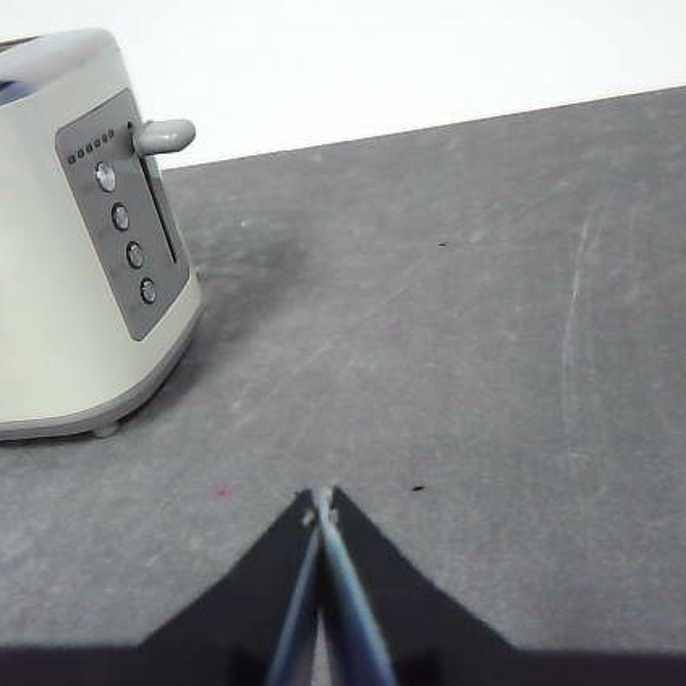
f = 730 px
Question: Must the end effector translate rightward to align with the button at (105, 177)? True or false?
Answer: false

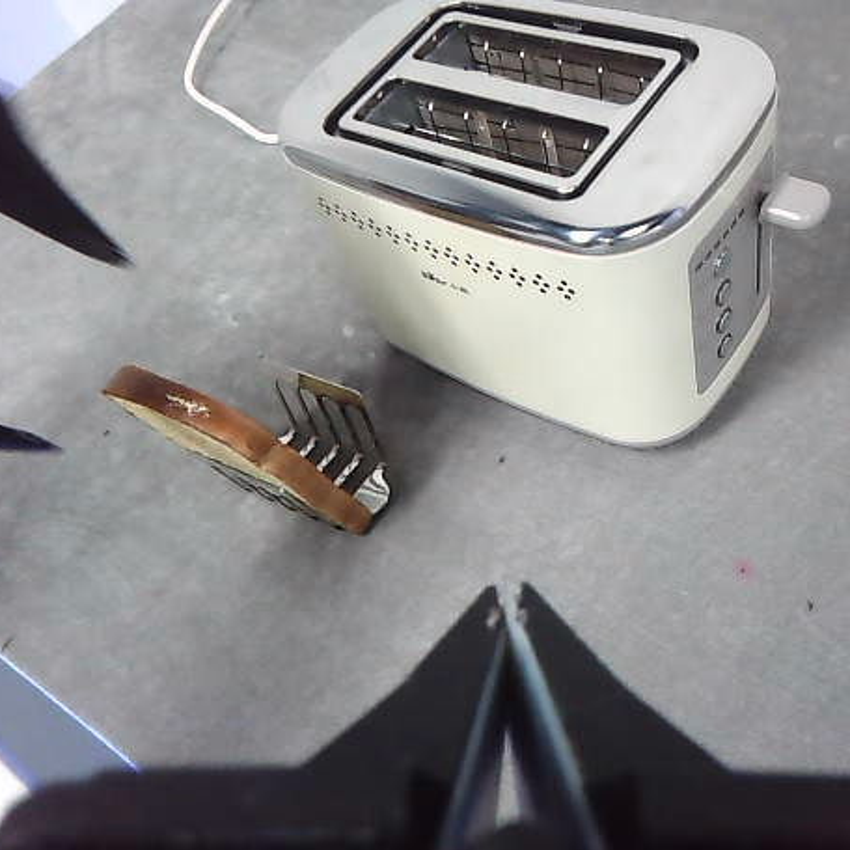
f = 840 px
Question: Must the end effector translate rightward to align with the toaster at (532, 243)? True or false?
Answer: true

